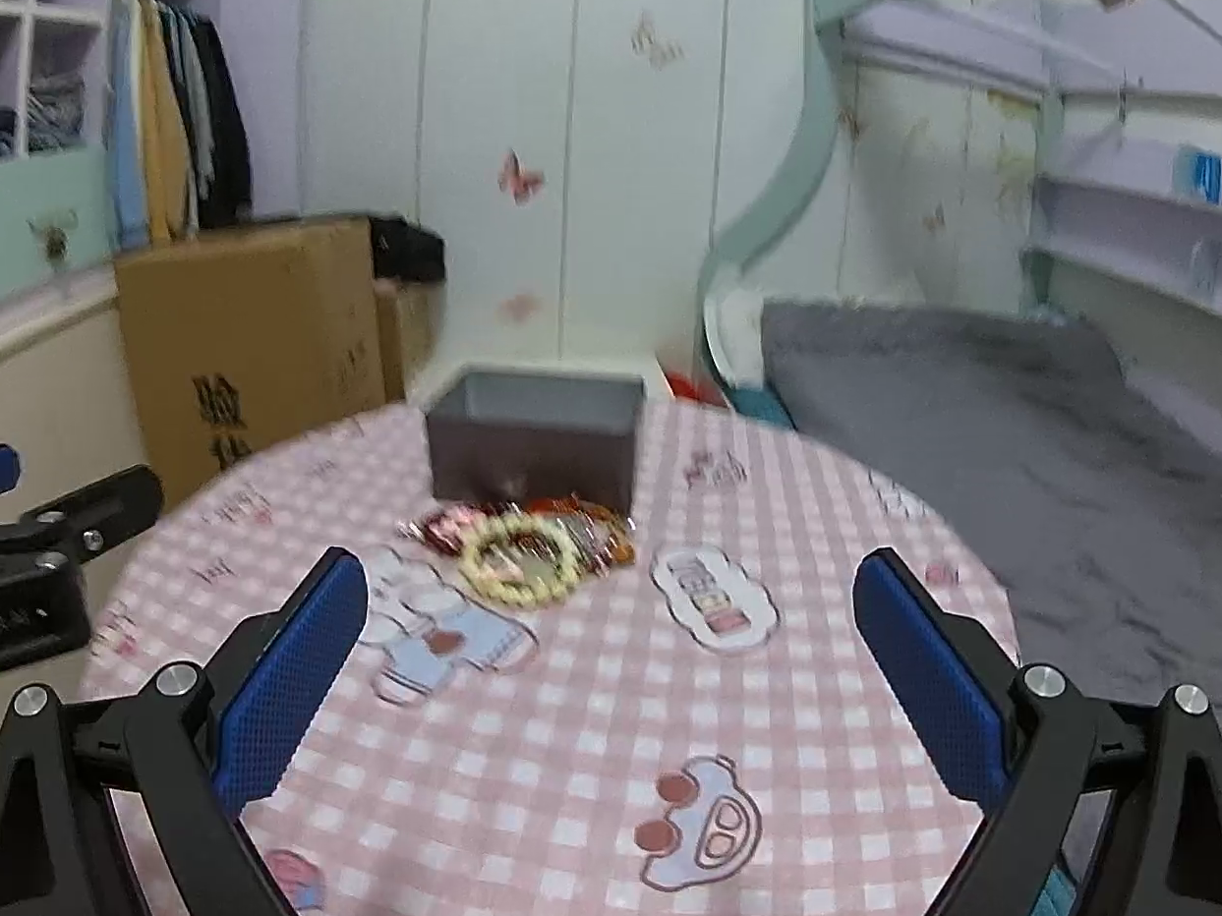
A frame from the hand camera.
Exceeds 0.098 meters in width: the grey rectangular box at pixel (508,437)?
Yes.
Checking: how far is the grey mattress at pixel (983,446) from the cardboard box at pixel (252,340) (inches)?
49.9 inches.
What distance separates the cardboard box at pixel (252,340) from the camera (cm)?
89.3 centimeters.
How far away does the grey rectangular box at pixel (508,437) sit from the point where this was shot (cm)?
38.8 centimeters.
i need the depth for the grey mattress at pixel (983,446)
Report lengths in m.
0.919 meters.
